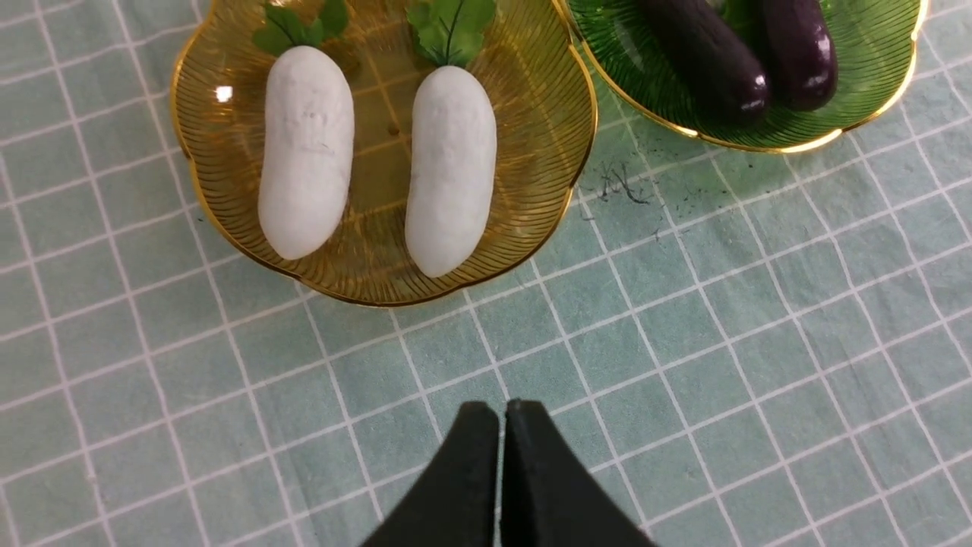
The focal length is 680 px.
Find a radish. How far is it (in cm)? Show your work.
Pixel: (453, 118)
Edge pixels: (412, 138), (496, 139)
Apparent size = √((496 − 412)² + (139 − 138)²) = 84 px
Physical size ≈ 4.8 cm
Depth = focal length × physical size / apparent size = 680 × 4.8 / 84 = 38.9 cm
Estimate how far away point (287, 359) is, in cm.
40.9
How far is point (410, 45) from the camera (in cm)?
45.6
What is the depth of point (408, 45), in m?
0.456
